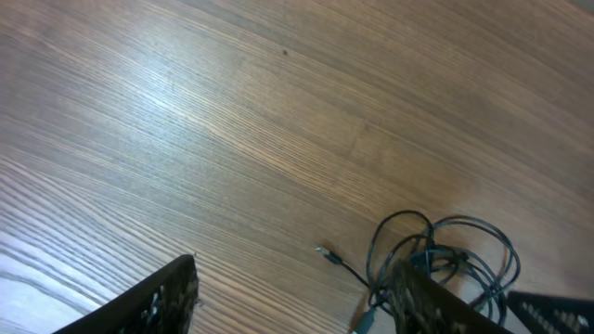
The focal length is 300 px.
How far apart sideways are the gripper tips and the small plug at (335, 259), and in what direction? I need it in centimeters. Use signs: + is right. +4.5
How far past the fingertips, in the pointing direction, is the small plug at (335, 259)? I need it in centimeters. 19.9
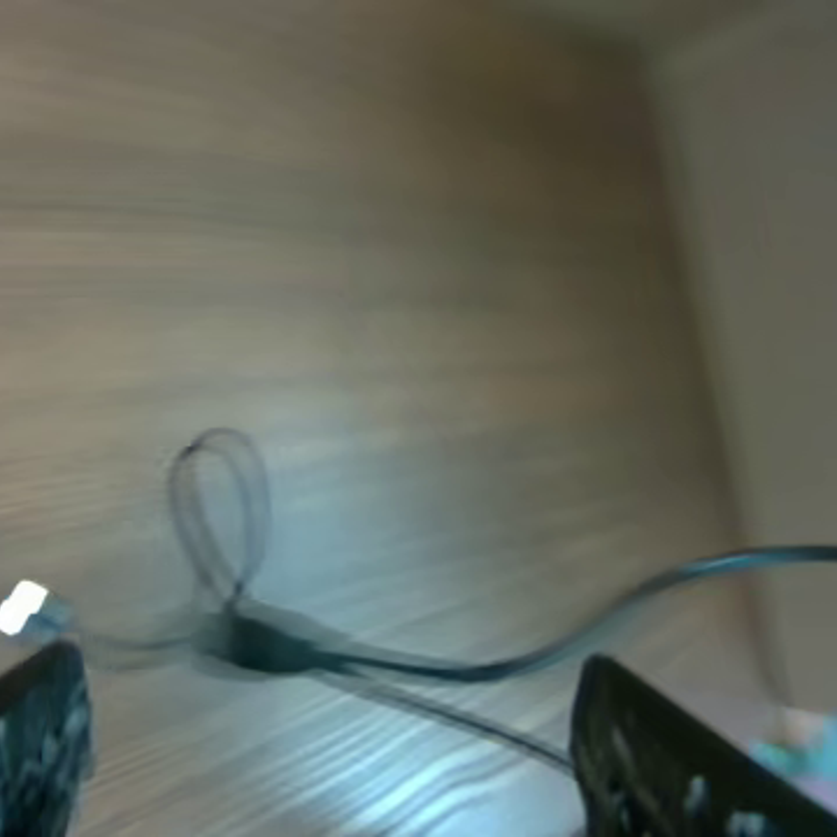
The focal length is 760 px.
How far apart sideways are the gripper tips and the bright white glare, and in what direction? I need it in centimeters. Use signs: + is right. -15.5
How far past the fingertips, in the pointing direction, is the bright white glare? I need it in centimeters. 21.7
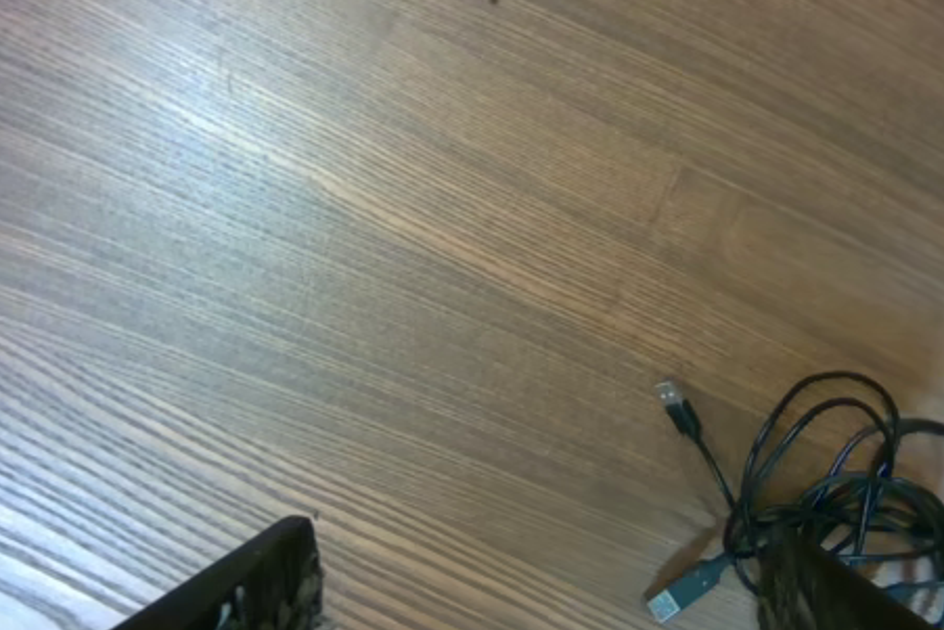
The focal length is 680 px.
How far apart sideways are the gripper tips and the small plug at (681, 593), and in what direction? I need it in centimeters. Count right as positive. +7.0
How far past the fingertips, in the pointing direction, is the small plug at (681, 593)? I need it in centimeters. 18.6
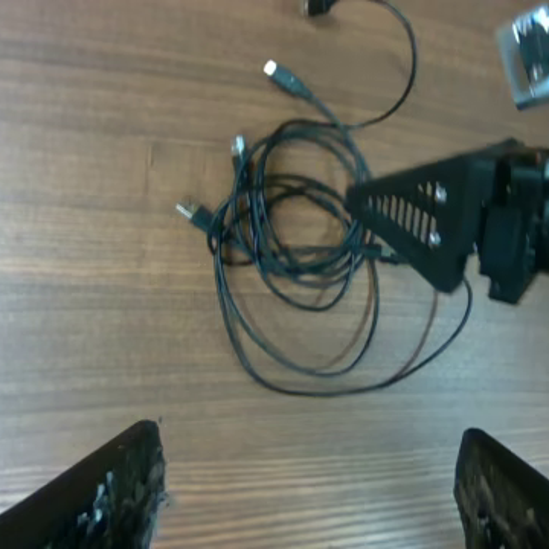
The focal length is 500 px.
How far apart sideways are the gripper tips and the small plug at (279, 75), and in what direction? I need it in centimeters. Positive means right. -2.8
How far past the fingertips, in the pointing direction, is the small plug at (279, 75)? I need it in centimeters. 33.3
